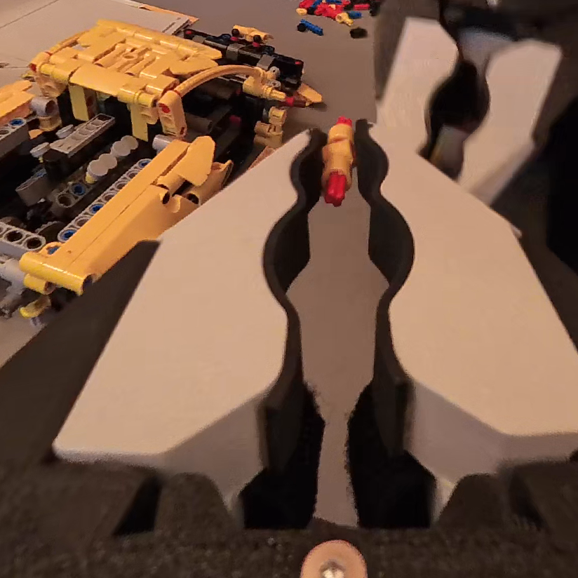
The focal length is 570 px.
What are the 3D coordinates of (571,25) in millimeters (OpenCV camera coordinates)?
(112, -105, 198)

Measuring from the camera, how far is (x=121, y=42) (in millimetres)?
262

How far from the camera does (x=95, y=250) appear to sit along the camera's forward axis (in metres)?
0.20

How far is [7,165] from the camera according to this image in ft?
0.84

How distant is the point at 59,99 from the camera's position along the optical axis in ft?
0.86

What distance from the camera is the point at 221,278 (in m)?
0.09

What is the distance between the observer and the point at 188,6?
1.475 feet

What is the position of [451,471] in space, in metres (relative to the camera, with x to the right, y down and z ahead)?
(0.021, 0.022, 0.074)

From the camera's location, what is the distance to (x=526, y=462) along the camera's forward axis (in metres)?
0.07

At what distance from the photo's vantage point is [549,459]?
66 millimetres

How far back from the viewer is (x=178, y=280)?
3.55 inches

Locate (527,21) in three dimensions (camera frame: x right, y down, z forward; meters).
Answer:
(0.096, -0.108, 0.203)
